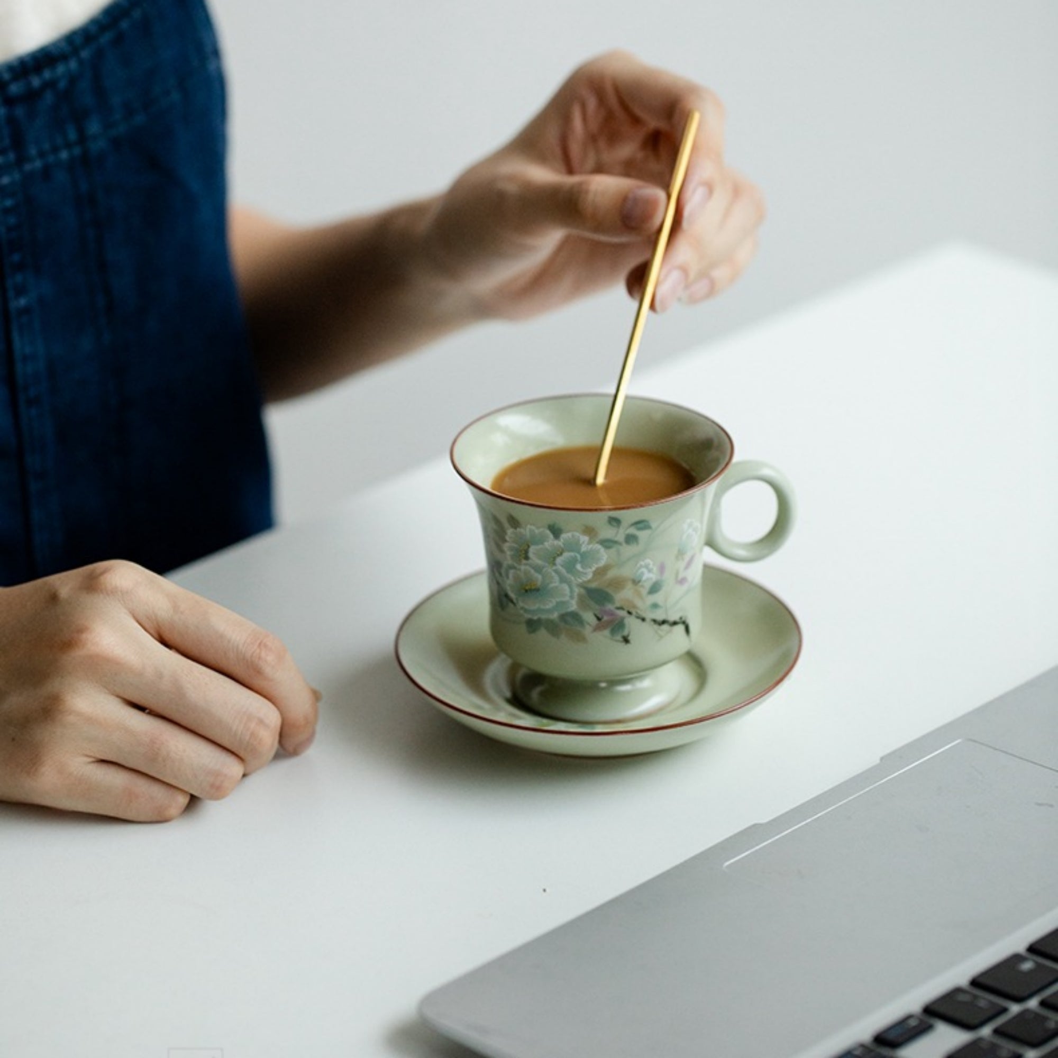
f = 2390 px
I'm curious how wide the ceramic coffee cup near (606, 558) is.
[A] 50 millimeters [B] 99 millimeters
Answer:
[B] 99 millimeters
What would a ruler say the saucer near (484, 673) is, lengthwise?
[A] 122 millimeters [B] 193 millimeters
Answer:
[A] 122 millimeters
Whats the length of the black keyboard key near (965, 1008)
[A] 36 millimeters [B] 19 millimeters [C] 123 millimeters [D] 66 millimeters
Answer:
[B] 19 millimeters
